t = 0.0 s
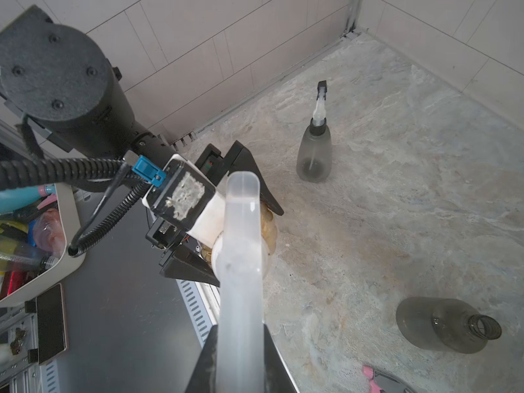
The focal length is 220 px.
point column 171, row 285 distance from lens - 50.1 centimeters
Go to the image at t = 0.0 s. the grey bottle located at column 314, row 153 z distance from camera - 50.7 centimeters
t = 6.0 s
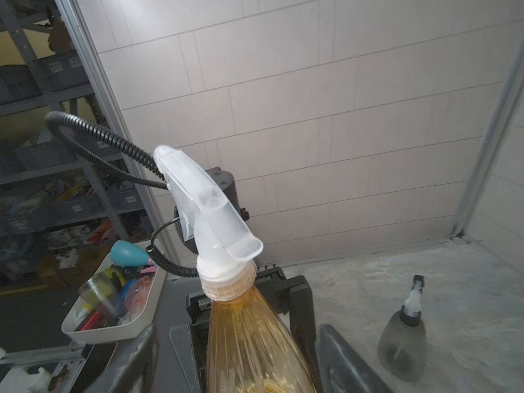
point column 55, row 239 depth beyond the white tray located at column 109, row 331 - 146.5 centimeters
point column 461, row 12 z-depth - 58.4 centimeters
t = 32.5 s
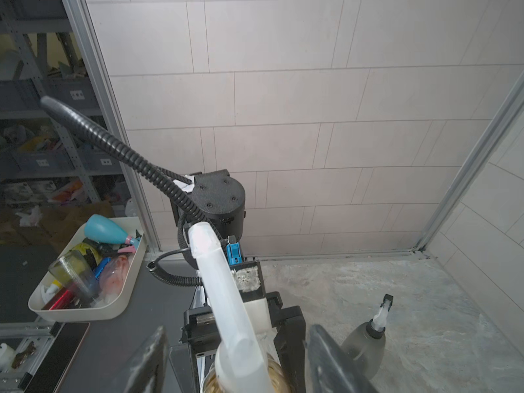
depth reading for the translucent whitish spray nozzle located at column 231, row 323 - 9.3 centimeters
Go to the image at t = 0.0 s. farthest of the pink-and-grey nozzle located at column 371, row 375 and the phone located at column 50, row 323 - the phone
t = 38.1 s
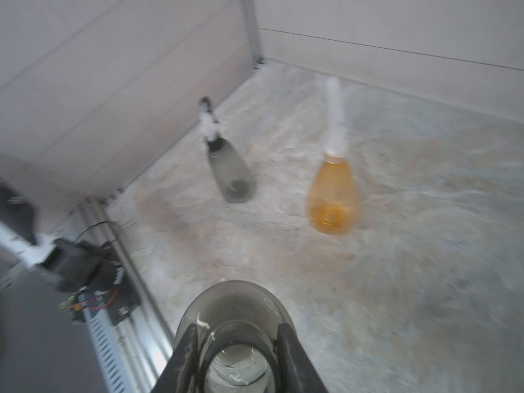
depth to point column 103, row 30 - 50.0 centimeters
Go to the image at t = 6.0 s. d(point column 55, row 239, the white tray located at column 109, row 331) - 224.6 centimeters
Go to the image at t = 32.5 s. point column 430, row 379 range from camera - 55.7 centimeters
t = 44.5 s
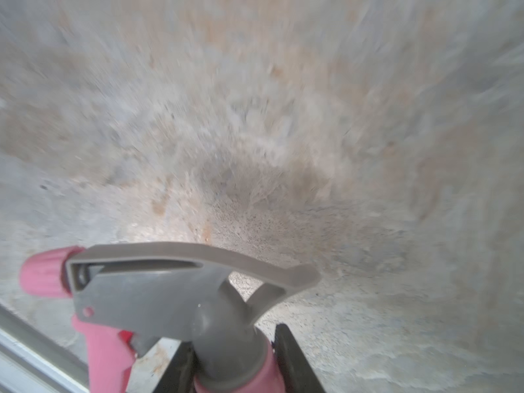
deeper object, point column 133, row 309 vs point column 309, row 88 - point column 309, row 88
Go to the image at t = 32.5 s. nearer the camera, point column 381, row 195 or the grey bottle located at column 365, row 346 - the grey bottle located at column 365, row 346
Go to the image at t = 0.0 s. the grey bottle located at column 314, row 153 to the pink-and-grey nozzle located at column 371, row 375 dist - 41.1 centimeters
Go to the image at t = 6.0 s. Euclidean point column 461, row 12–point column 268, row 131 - 49.1 centimeters
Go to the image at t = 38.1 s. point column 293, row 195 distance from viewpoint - 49.6 centimeters
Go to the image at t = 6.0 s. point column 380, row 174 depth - 75.0 centimeters
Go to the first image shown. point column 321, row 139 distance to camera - 48.1 centimeters
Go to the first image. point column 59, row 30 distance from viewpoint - 13.4 centimeters
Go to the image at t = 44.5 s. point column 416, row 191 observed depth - 17.2 centimeters
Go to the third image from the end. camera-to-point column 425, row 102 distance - 64.5 centimeters
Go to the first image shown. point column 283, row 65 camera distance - 80.5 centimeters
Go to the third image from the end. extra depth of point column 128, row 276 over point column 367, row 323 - 12.6 centimeters
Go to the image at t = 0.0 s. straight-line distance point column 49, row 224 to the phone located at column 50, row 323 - 23.4 centimeters
